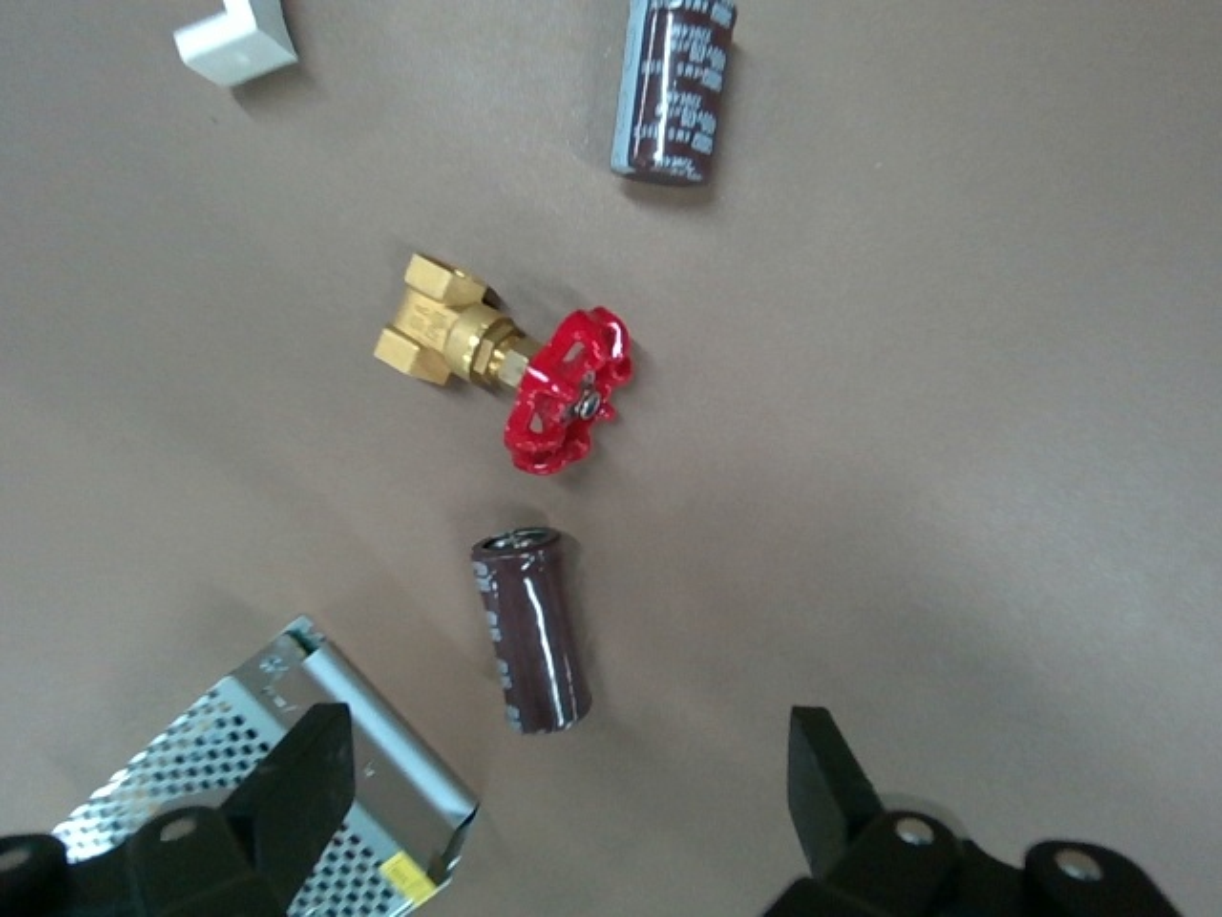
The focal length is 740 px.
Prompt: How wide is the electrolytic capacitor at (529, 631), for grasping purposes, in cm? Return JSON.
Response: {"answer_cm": 2.5}

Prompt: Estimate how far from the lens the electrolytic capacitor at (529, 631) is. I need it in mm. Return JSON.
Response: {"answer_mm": 231}

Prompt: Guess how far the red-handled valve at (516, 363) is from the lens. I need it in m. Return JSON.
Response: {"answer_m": 0.215}

